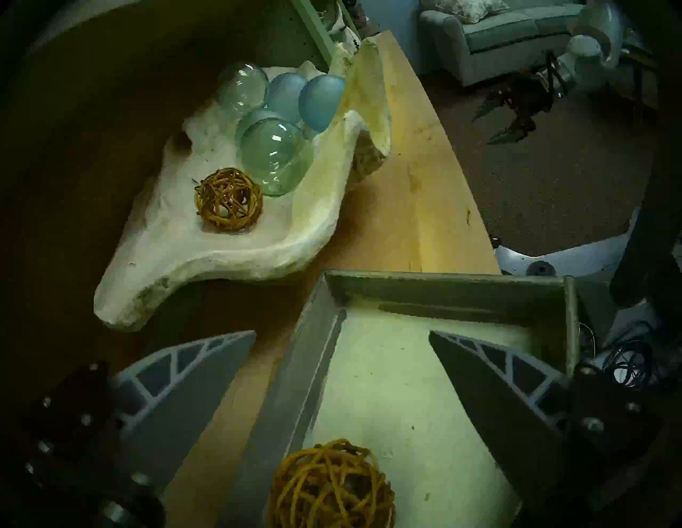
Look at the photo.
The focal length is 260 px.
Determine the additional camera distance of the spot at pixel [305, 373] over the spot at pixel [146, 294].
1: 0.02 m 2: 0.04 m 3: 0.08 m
3
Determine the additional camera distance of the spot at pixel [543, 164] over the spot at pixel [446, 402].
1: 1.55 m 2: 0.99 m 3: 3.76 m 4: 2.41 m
2
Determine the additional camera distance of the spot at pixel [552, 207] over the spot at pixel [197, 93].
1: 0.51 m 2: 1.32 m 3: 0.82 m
1
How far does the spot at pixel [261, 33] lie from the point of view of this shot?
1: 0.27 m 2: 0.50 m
2
